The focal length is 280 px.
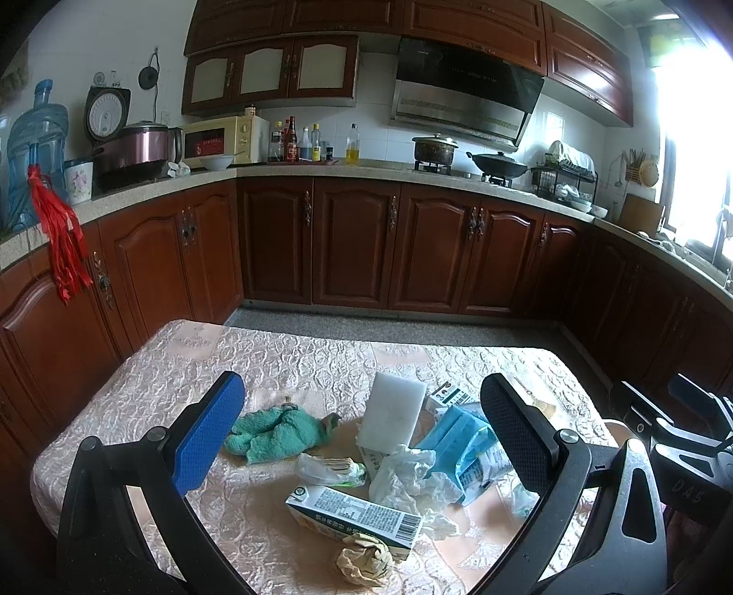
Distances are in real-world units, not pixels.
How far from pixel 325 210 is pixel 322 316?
55.2 centimetres

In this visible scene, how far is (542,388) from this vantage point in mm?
409

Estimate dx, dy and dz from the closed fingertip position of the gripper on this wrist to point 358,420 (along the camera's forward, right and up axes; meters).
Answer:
(0.223, -0.007, -0.121)

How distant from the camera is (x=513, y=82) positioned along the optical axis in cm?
113.6

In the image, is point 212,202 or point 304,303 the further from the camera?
point 304,303

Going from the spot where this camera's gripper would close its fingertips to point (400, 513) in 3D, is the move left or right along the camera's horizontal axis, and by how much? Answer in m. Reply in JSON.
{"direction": "right", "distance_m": 0.032}

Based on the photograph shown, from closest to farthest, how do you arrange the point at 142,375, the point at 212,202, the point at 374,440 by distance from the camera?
the point at 374,440 < the point at 142,375 < the point at 212,202

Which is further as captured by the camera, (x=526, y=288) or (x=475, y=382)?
(x=526, y=288)

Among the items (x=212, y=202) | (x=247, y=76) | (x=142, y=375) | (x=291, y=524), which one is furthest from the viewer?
(x=247, y=76)

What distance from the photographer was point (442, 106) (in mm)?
1381

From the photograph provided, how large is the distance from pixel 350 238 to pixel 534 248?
1.002 metres

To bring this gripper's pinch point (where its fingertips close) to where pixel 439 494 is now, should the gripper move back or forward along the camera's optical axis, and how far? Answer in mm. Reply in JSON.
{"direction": "forward", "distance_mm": 84}

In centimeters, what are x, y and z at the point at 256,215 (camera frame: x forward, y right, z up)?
(124.3, -50.8, 41.6)

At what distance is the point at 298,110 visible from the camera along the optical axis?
1.415 m

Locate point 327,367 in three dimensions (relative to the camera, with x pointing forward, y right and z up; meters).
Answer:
(0.438, -0.056, -0.102)

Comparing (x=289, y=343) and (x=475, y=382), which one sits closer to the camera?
(x=475, y=382)

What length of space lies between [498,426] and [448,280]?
55.55 inches

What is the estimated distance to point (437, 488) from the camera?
8.60 inches

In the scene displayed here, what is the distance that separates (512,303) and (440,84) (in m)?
1.350

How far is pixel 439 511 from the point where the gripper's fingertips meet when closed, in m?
0.204

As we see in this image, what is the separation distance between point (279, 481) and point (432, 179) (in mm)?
1263

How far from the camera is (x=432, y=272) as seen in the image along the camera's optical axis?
1412mm

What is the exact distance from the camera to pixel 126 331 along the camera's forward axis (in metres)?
0.566

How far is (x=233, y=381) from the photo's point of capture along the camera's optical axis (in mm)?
101

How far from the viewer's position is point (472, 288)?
1.457 m

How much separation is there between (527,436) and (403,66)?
175.0 cm

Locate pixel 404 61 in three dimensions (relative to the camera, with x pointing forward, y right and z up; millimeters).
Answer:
(1138, 230, 1339)
